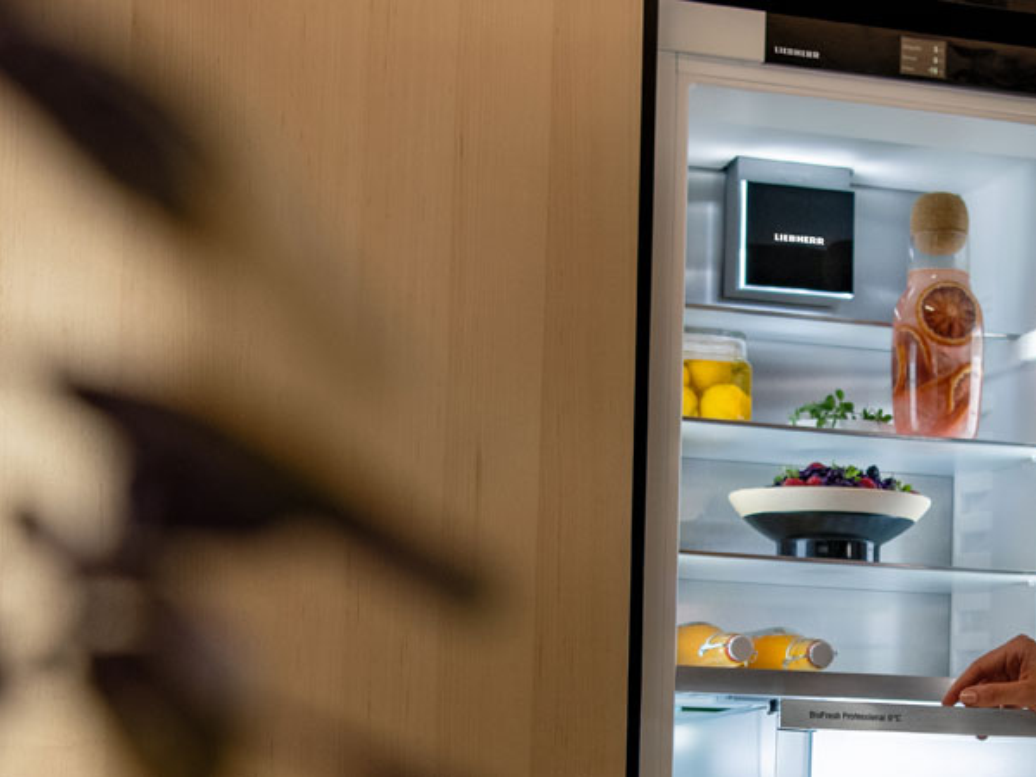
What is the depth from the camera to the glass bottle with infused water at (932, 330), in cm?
278.7
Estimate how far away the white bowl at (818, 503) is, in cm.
269.3
